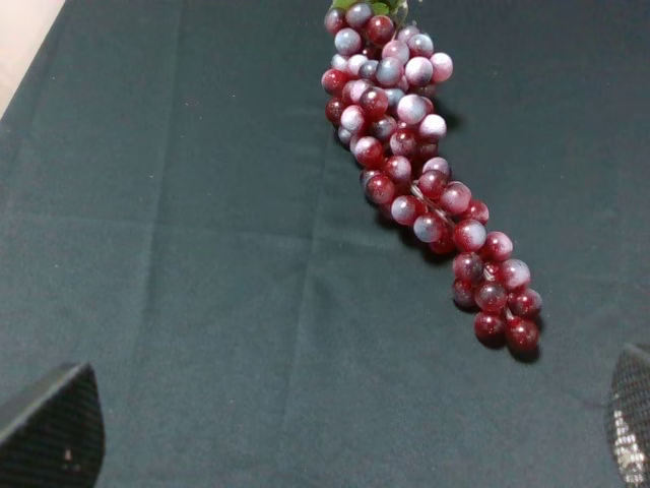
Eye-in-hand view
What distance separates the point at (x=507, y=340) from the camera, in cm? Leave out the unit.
38.1

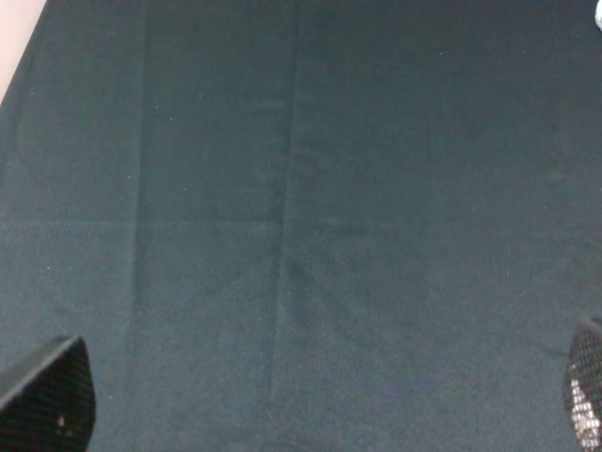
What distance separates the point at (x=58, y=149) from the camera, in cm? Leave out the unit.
44.8

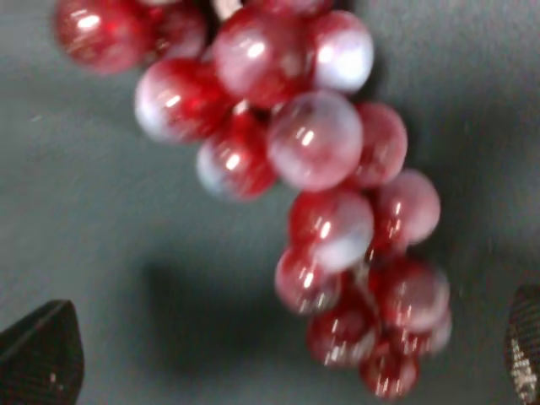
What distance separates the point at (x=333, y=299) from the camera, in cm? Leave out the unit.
13.0

